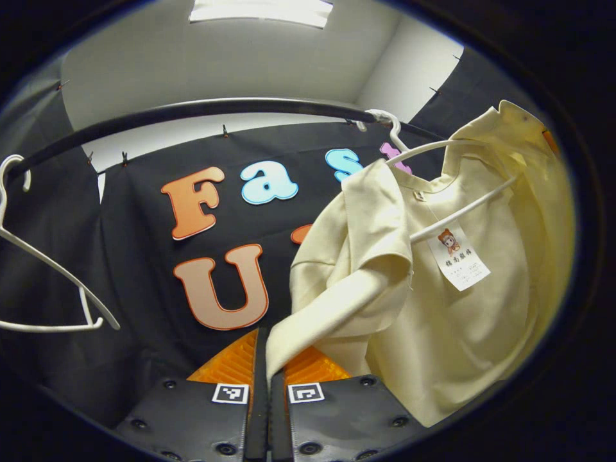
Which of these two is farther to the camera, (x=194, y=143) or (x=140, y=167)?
(x=194, y=143)

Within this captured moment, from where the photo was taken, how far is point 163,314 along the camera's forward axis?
54.7 centimetres

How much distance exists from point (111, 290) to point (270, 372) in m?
0.788

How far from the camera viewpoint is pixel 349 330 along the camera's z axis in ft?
0.396

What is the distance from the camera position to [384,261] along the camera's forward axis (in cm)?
13.5

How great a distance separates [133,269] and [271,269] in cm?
53.2

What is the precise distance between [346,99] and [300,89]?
73.6 centimetres

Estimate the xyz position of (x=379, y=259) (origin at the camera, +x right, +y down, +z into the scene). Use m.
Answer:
(0.050, 0.022, 0.135)

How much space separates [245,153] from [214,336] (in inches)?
34.92

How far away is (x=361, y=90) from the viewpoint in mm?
2174

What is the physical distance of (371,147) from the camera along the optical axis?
101.5cm

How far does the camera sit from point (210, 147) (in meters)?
0.868

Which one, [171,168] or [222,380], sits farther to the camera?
[171,168]

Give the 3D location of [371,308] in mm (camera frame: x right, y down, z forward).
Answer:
(46, 59, 126)

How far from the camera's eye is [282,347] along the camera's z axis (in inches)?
3.80

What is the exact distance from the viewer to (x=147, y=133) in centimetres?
109.2

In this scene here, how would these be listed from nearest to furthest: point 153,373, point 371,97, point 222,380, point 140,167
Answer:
1. point 222,380
2. point 153,373
3. point 140,167
4. point 371,97

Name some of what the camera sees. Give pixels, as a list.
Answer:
- empty hanger (43, 256)
- white hanger (455, 215)
- dark rail (190, 110)
- cream shirt (454, 321)
